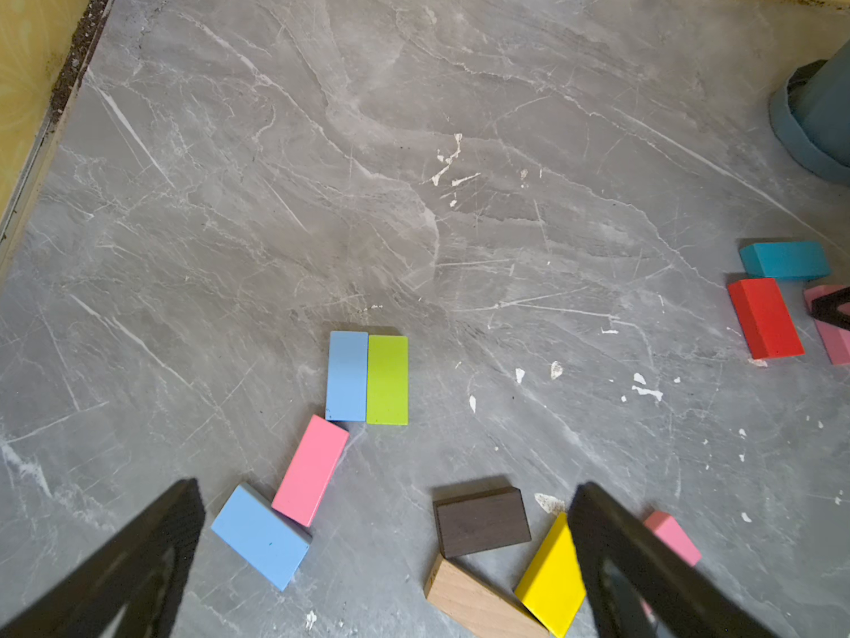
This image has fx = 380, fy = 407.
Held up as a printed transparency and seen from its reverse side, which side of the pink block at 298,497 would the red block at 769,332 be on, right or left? Left.
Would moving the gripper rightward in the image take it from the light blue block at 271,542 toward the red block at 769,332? Yes.
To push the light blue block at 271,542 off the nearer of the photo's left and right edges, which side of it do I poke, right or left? Right.
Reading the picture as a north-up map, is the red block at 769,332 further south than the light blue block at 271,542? No.
